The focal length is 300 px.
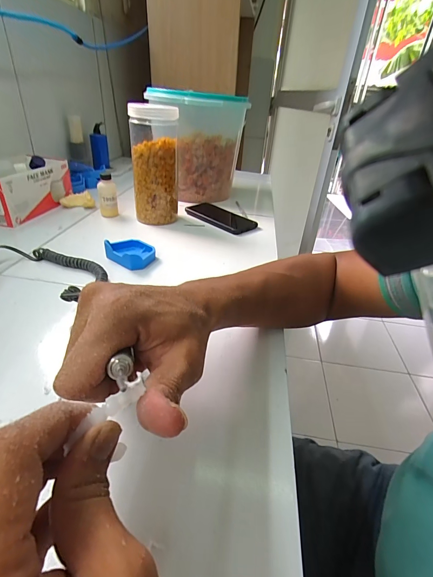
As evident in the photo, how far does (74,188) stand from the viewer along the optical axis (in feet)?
2.546

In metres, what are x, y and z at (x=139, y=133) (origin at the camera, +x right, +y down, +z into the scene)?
(-0.141, -0.285, 0.570)

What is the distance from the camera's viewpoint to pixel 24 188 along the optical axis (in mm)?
582

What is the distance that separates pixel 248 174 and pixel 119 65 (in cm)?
55.9

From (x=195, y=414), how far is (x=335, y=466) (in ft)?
1.025

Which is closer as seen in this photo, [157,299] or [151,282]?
[157,299]

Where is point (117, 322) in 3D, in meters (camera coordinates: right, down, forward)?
(-0.058, 0.020, 0.178)

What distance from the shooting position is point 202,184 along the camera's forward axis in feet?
2.528

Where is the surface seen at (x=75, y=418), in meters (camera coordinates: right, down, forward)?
(-0.062, 0.057, 0.134)

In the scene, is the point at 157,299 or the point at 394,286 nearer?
the point at 157,299

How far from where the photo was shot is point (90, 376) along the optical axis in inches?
6.63

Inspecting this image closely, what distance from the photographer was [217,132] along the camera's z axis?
30.57 inches

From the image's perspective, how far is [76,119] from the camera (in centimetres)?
84.8

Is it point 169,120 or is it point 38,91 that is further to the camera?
point 38,91

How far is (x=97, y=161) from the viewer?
3.284ft

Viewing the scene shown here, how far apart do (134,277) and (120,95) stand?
942mm

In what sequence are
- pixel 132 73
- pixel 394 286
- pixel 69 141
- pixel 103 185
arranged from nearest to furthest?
1. pixel 394 286
2. pixel 103 185
3. pixel 69 141
4. pixel 132 73

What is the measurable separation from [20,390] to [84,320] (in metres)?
0.146

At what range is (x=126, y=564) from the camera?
0.352 feet

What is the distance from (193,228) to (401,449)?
45.41 inches

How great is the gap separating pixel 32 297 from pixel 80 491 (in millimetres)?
334

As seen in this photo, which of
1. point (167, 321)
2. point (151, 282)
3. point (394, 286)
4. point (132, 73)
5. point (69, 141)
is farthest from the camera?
point (132, 73)

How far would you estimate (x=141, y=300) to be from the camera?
19.7cm
